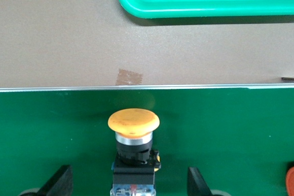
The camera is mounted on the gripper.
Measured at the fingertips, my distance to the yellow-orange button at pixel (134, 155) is 0.026 meters.
